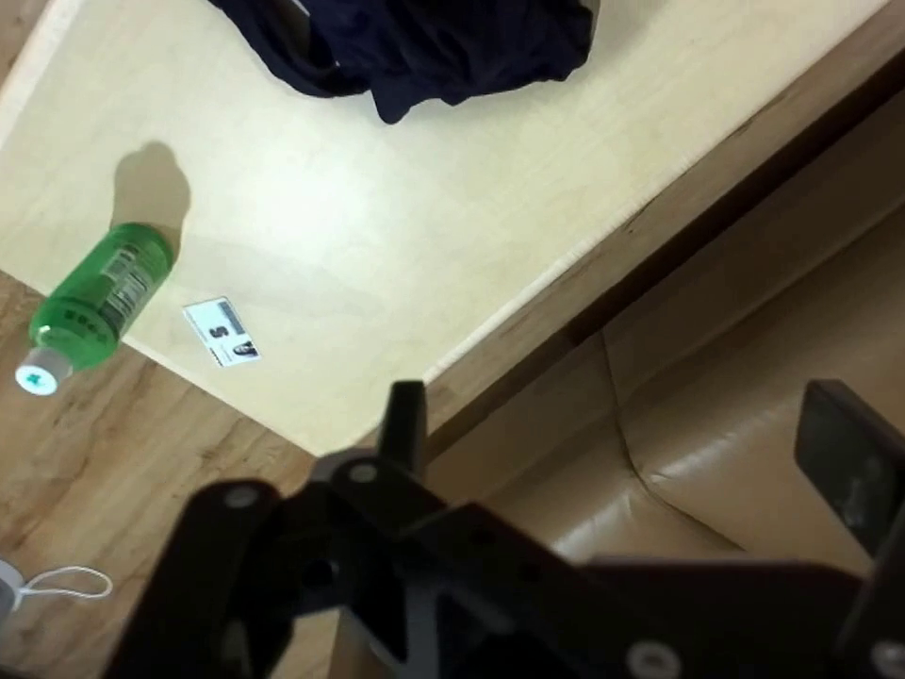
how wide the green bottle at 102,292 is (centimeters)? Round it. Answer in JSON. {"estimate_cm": 7}
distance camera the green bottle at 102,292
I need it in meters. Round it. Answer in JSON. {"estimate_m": 0.60}
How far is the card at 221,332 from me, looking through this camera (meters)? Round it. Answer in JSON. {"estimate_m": 0.78}
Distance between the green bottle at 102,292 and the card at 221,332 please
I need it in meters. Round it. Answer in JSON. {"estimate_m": 0.18}
